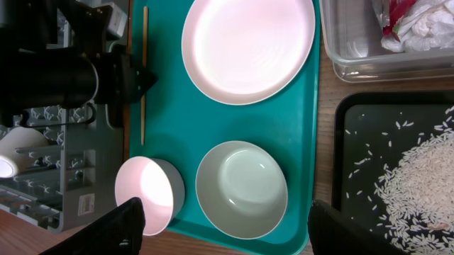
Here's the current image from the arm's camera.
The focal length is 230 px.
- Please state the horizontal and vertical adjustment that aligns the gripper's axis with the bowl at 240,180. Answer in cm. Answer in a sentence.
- Move the gripper 2.0 centimetres to the right and 13.0 centimetres down.
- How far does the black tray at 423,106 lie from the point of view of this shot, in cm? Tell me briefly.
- Somewhere near 23.7 centimetres.
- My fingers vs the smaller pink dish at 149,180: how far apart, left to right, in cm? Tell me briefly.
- 12.9 centimetres to the left, more or less.
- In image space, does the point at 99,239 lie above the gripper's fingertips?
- No.
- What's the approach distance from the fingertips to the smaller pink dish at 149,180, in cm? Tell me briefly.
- 24.1 centimetres from the fingertips.
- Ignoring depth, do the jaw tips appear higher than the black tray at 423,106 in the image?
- No.
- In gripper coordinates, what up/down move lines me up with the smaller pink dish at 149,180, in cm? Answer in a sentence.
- Go 17.3 centimetres down.
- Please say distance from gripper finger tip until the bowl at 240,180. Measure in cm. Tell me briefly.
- 23.1 centimetres.
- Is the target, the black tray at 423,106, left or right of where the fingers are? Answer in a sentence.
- The answer is right.
